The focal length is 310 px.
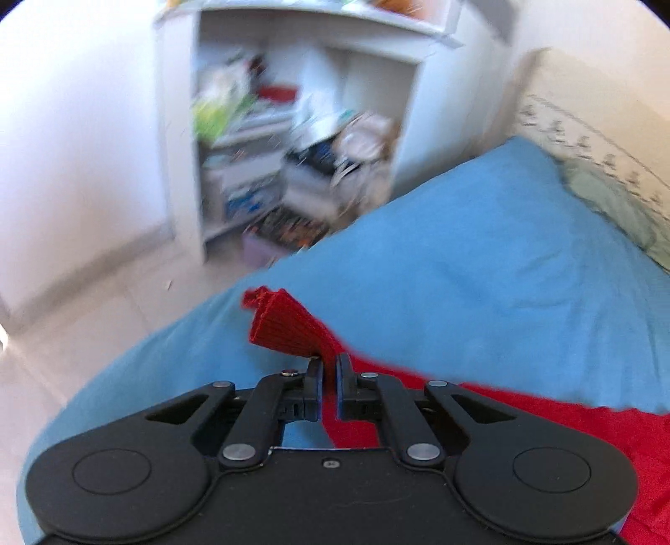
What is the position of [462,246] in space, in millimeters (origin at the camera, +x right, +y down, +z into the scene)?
(172, -61, 383)

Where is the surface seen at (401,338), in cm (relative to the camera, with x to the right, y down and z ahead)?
(6.1, 4.2, 27.0)

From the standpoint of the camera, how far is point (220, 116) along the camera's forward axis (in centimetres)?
57.1

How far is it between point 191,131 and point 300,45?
1.311 feet

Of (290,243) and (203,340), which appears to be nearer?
(203,340)

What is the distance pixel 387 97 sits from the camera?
2.294 feet

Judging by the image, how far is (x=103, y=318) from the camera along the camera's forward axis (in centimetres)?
71.7

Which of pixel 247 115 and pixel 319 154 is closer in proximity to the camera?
pixel 247 115

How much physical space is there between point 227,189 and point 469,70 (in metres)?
0.887

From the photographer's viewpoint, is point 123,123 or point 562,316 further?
point 123,123

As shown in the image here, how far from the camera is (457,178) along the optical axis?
53.1cm

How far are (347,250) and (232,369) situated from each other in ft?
0.580

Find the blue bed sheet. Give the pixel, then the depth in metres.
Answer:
(481, 273), 0.357 metres

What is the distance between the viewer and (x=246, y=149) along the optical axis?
736 millimetres

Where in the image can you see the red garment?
[586,424]

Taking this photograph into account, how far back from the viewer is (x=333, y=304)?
0.280 meters

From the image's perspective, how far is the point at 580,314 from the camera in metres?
0.355

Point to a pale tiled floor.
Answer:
(63,356)

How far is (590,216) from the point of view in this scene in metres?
0.693

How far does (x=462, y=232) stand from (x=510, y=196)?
0.275 metres
